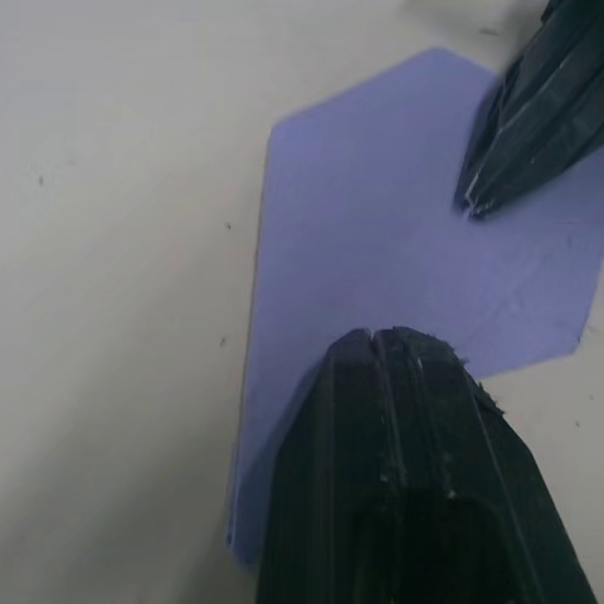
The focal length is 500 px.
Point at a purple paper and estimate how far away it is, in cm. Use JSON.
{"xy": [365, 246], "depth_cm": 11.4}
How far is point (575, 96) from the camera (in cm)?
11.9
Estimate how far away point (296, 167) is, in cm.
12.5
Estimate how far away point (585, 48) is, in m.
0.12
